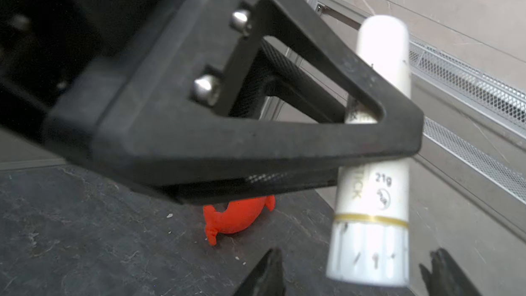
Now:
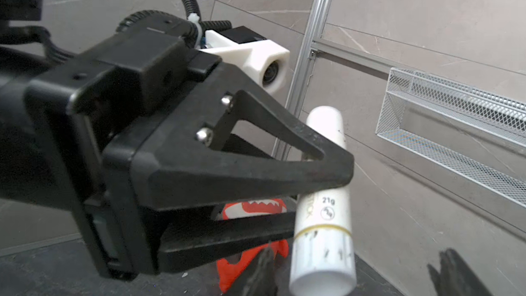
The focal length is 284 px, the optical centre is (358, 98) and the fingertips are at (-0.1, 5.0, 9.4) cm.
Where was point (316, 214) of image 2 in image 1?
[366, 197]
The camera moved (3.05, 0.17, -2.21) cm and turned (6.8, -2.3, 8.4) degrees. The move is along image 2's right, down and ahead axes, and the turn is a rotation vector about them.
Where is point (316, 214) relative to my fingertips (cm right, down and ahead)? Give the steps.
In image 1: (366, 197)
Lens distortion: small
With the camera's turn undone = (366, 197) rotated by (-6.8, 2.3, -8.4) degrees = (396, 234)
Parallax in x = 396 - 316 = 80 px
Pixels from centre = 396 - 358 = 38 px
Depth = (focal length * move right - pixels from centre * move ahead) / parallax = (284 * 3.05 - 38 * (-2.21)) / 80 = (866.2 - (-83.98)) / 80 = 950.18 / 80 = 11.9 cm
Right of the camera ≈ -1.8 cm
Down from the camera ≈ 4.5 cm
Offset = (right, down, depth) - fingertips = (-1.8, 4.5, 11.9) - (-0.1, 5.0, 9.4) = (-1.7, -0.5, 2.5) cm
Would closing now pinch that exact spot? no
